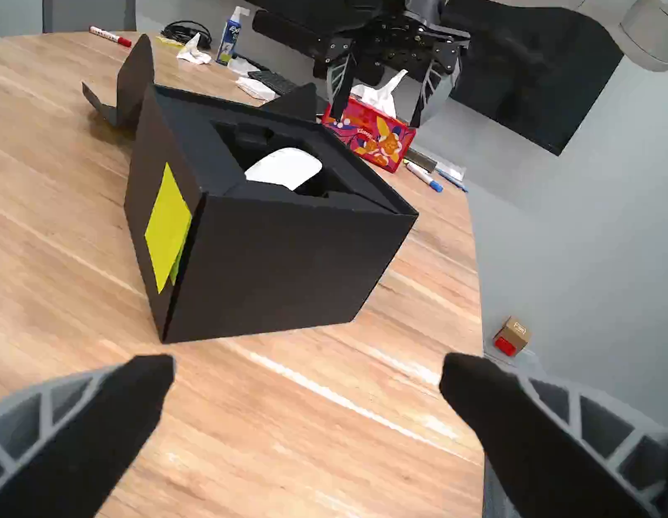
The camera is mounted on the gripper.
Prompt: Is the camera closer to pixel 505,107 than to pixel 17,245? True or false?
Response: false

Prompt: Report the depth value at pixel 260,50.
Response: 1.406 m

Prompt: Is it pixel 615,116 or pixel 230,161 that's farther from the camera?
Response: pixel 615,116

